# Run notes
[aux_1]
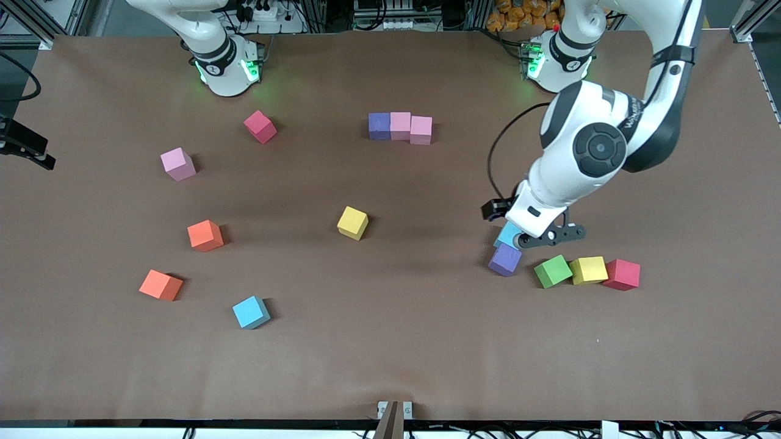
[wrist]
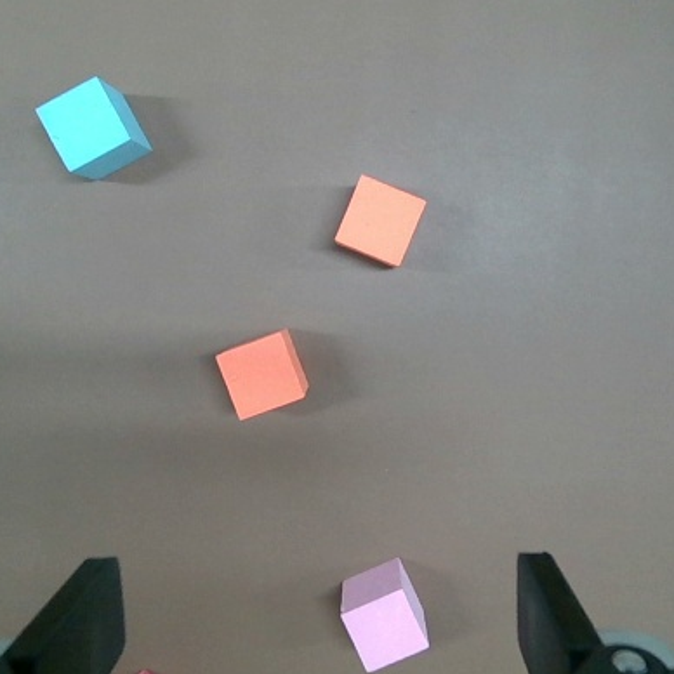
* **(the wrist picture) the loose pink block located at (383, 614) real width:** 2.7 in
